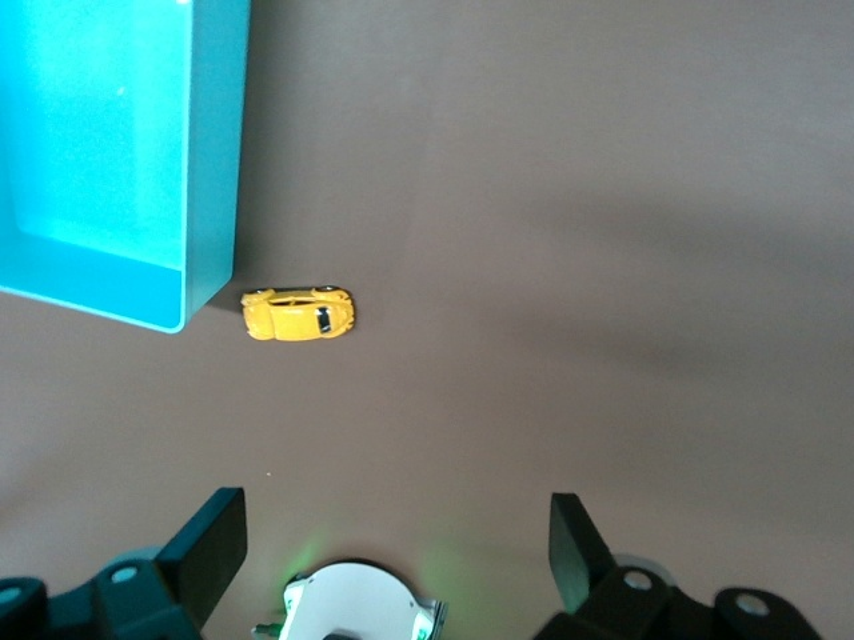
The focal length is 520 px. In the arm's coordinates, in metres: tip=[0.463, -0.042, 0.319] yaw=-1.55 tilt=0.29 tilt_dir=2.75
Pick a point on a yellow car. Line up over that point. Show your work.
Yellow car: pixel (283, 314)
Spot straight below the gripper: (461, 270)
Error right in the image ~ -0.161 m
Error up in the image ~ -0.036 m
Image right, in the arm's axes = (cos(yaw), sin(yaw)) = (cos(-1.55), sin(-1.55)) = (0.021, -1.000)
Image up, in the arm's axes = (-sin(yaw), cos(yaw)) = (1.000, 0.021)
Move = error right * image right + error up * image up = -0.161 * (0.021, -1.000) + (-0.036) * (1.000, 0.021) = (-0.039, 0.160) m
Goal = tip + move = (0.463, -0.042) + (-0.039, 0.160) = (0.424, 0.118) m
Length of the move = sqrt((-0.039)**2 + 0.160**2) = 0.165 m
Lined up to begin with (within 0.02 m)? 0.165 >= 0.02, so no
